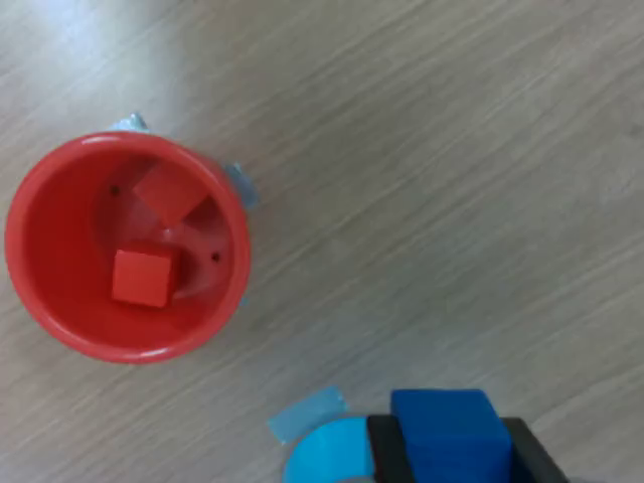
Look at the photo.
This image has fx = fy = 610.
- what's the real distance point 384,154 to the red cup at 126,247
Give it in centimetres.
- roughly 13.5 centimetres
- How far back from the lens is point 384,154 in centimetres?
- Point 384,154 sits about 31.2 centimetres away.
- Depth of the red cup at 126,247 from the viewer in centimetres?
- Depth: 29.2 centimetres.
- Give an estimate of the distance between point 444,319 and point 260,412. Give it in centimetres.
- Somewhere around 11.3 centimetres.
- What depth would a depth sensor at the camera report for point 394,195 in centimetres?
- I'd estimate 31.7 centimetres.
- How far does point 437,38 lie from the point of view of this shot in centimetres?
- The depth is 30.1 centimetres.
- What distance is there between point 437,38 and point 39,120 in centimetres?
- roughly 19.8 centimetres
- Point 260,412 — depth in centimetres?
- I'd say 34.1 centimetres.
